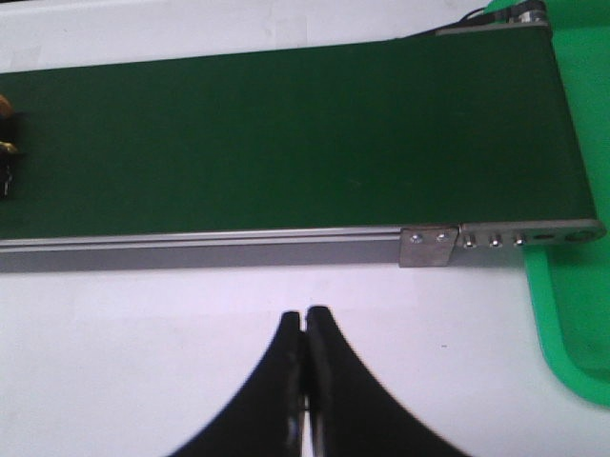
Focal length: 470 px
[request] Do you agree or disagree: the gripper isn't to the right of the metal bracket at pixel 426,247 in the wrist camera image.
A: disagree
B: agree
[reply] B
[request] I want to add a text label beside the metal bracket at pixel 426,247 on its side away from the gripper. Should it go to the right or left of the metal bracket at pixel 426,247?
A: left
B: right
[reply] B
